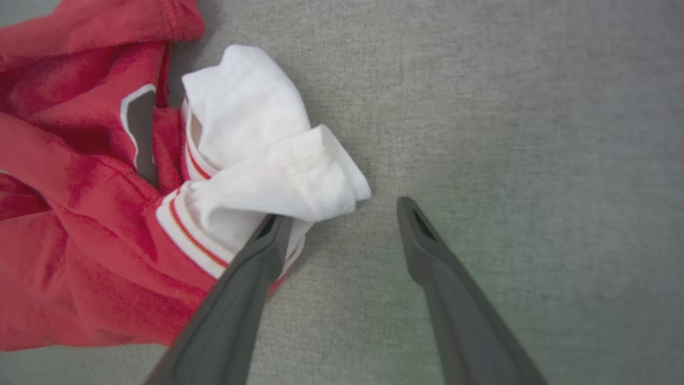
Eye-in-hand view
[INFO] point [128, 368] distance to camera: 15.4cm
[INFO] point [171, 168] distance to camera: 11.6cm
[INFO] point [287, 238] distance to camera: 9.2cm
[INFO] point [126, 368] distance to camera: 15.5cm
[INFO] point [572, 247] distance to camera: 9.7cm
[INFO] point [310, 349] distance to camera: 12.3cm
